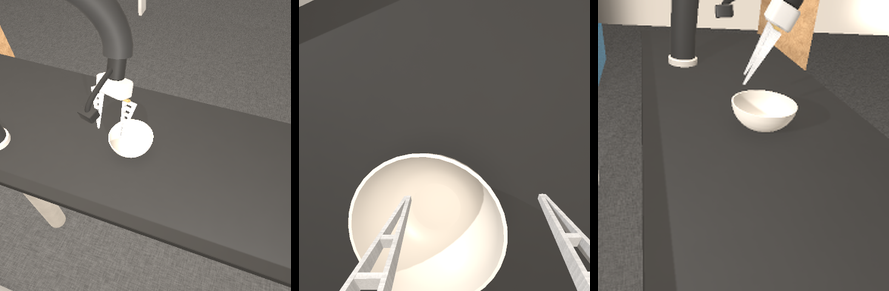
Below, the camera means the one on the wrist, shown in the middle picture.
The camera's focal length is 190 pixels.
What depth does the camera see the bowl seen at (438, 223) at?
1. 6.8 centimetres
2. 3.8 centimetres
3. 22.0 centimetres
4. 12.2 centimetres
3
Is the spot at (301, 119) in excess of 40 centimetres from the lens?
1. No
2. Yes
1
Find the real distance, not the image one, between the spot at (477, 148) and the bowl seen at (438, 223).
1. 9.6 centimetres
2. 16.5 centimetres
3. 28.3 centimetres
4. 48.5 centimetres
1
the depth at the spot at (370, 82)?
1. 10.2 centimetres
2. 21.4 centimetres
2
